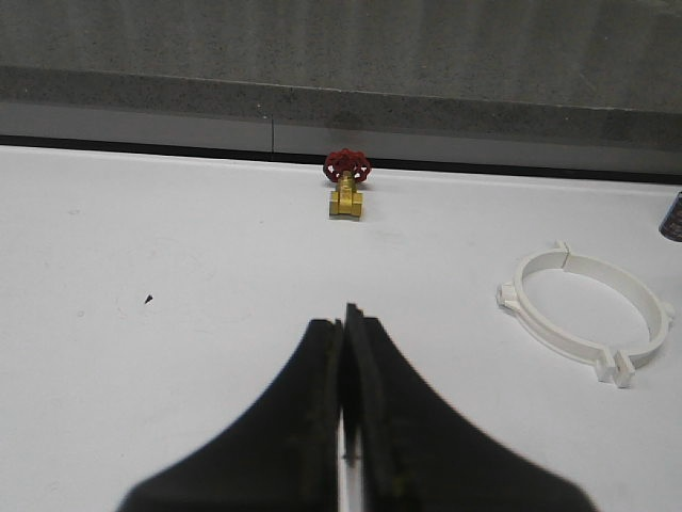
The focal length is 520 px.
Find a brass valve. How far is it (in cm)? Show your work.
Position in the image: (346, 168)
Opposite edges: (337, 216), (350, 151)
Size in pixels = sqrt((350 - 337)^2 + (216 - 151)^2) = 66 px
True size ≈ 7.4 cm
Depth = focal length * true size / size in pixels = 520 * 7.4 / 66 = 58.3 cm
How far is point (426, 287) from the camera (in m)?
0.48
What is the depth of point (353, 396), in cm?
10.4
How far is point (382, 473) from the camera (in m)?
0.07
